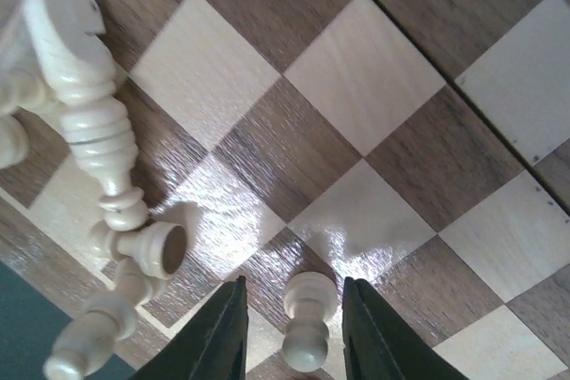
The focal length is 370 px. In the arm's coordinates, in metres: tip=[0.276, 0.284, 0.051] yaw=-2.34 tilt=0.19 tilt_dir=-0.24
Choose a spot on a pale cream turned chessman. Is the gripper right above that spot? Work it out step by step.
Pale cream turned chessman: pixel (311, 293)
Where the gripper would land: (299, 268)
Gap right in the image ≈ 0.004 m
Gap up in the image ≈ -0.004 m
Image right, in the arm's axes = (cos(yaw), sin(yaw)) = (cos(-2.34), sin(-2.34)) = (-0.696, -0.718)
Image up, in the arm's axes = (-sin(yaw), cos(yaw)) = (0.718, -0.696)
Move = gap right · image right + gap up · image up = 0.004 · (-0.696, -0.718) + (-0.004) · (0.718, -0.696) = (-0.006, 0.000) m
Target = tip + move = (0.276, 0.284) + (-0.006, 0.000) = (0.270, 0.284) m
Length of the move = √((-0.006)² + 0.000²) = 0.006 m
Lined up (within 0.02 m)? 0.006 < 0.02, so yes
